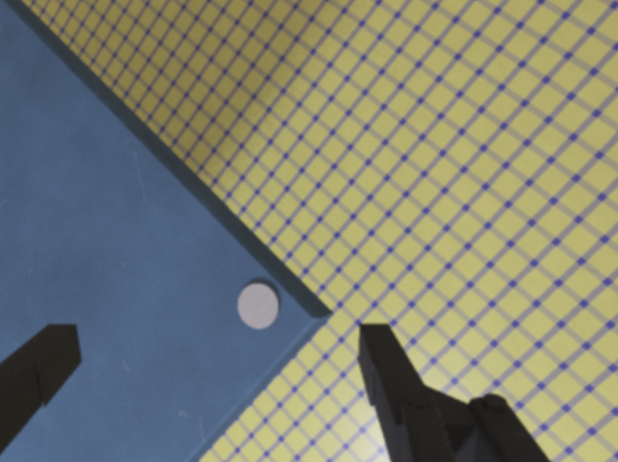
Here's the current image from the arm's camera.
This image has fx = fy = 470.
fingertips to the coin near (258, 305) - 4.3 inches
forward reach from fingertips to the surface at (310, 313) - 3.7 inches
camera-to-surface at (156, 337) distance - 10.7 inches
